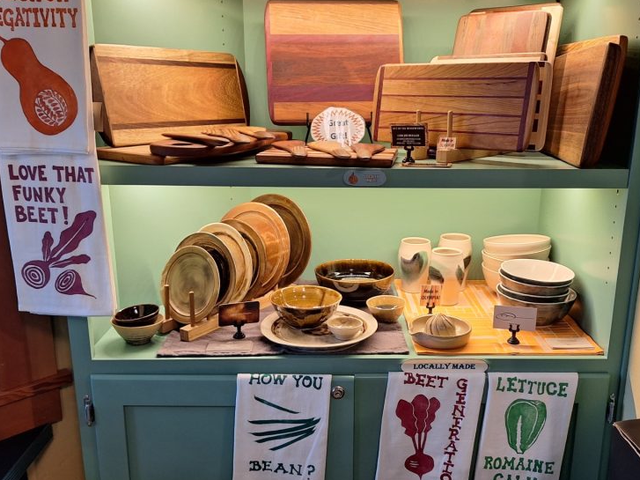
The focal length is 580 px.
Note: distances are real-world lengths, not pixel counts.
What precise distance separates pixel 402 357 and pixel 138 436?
734mm

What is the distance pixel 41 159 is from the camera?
1.39 metres

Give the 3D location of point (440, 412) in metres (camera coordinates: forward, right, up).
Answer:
(1.48, 0.31, -0.45)

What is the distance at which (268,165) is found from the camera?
4.69 feet

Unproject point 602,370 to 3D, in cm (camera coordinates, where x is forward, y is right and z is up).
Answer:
(147, 74, -34)

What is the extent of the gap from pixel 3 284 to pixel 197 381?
0.55 m

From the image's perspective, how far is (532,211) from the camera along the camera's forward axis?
1.91 meters

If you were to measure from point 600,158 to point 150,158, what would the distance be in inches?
45.8

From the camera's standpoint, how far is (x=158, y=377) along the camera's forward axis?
1.51 meters

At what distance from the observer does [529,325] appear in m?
1.47

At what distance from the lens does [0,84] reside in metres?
1.34

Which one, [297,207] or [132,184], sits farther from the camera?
[297,207]

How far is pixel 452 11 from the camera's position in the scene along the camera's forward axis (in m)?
1.79

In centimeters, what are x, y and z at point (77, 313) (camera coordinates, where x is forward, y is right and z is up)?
(148, -60, -18)

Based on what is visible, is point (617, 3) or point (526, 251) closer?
point (617, 3)

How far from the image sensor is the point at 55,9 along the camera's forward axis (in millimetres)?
1309

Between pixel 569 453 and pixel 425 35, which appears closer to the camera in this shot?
pixel 569 453

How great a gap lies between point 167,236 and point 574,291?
124 cm

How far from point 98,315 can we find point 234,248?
392 millimetres

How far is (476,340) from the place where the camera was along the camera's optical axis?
1.57m

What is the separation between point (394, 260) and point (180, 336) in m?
0.77
